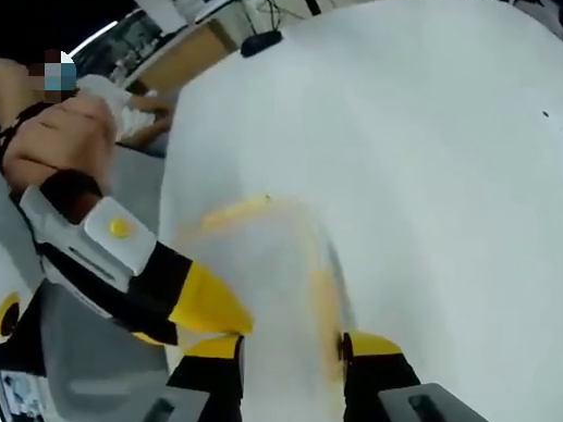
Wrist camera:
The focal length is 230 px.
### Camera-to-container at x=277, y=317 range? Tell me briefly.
Maybe 19.5 cm.

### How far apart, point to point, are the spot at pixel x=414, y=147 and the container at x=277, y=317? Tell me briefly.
Somewhere around 21.3 cm.

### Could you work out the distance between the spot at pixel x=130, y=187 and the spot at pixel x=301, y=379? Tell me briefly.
Just about 37.8 cm.

